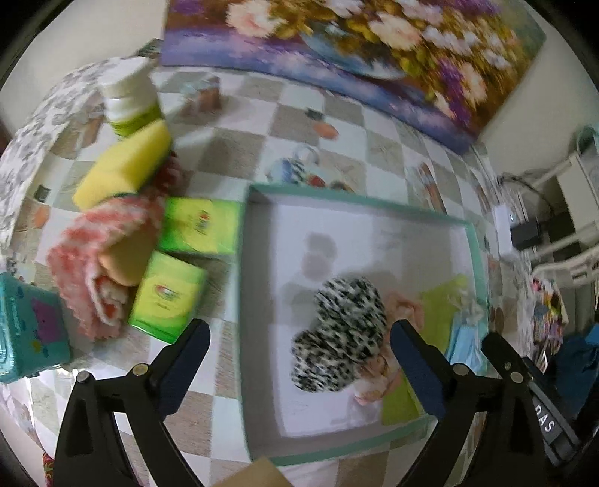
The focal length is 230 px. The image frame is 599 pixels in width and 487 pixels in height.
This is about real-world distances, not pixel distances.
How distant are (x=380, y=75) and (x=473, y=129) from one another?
0.211 m

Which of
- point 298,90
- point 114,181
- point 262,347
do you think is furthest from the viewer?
point 298,90

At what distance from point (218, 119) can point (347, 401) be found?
0.331 m

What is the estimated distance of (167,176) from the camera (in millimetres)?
176

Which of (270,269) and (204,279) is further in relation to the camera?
(270,269)

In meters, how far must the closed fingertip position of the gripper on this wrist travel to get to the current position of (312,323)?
0.065

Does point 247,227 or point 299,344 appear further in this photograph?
point 247,227

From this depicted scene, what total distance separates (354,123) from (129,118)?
0.914 feet

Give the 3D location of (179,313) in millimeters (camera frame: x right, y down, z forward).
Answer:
(-87, 41, 149)

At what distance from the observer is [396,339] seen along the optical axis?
9.7 centimetres

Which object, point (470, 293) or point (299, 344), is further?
point (470, 293)

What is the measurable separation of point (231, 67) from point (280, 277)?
0.335 m

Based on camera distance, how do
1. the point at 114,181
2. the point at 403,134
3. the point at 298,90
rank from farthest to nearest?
the point at 403,134 > the point at 298,90 > the point at 114,181

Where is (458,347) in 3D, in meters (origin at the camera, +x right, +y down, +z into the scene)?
(0.180, 0.102, 0.199)

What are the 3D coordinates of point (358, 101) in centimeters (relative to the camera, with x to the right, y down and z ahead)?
(9.8, -25.4, 30.2)

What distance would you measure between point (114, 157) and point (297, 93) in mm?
257

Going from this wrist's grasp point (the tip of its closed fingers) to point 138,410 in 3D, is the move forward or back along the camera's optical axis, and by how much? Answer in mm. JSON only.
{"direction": "back", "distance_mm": 87}

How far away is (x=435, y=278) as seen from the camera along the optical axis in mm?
238

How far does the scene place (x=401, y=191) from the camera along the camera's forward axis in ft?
0.859

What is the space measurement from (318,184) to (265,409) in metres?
0.221

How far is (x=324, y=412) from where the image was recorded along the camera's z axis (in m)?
0.171

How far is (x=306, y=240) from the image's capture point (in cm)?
20.9

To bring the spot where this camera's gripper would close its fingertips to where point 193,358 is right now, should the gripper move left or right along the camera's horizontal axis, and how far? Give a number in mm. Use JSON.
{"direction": "left", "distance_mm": 45}

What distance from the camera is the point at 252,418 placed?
15.6cm

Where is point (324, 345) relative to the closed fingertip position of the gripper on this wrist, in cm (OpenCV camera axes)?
(1.9, 3.0, 3.0)

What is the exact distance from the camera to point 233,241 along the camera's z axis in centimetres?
17.3

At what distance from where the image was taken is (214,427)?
147 mm
